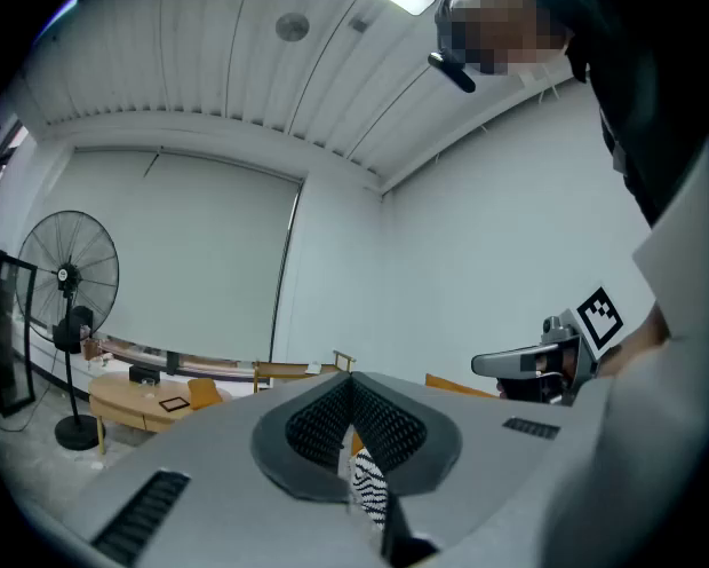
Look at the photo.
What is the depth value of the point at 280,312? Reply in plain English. Somewhere near 1.34 m.
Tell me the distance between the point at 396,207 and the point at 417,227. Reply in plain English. Straight line: 0.48 m.
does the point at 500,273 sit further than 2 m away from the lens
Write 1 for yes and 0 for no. 0
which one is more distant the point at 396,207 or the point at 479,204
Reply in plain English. Probably the point at 396,207.
